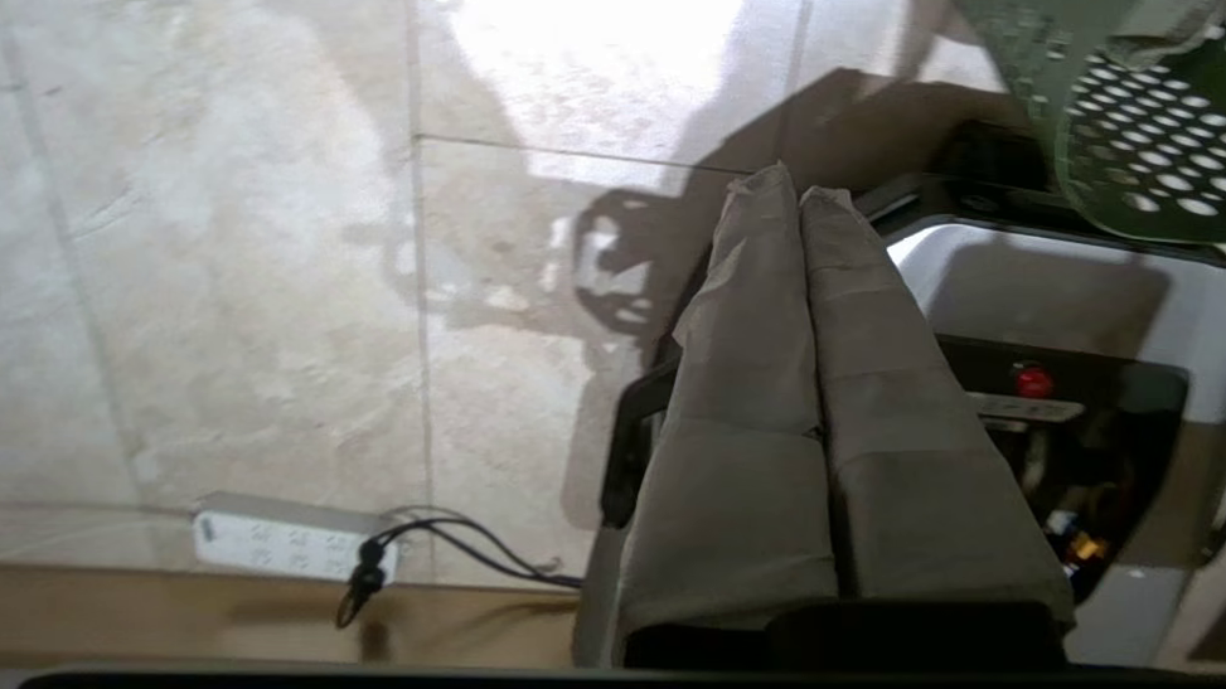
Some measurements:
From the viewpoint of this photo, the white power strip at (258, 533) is 948 mm away.
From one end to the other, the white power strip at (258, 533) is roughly 181 mm.
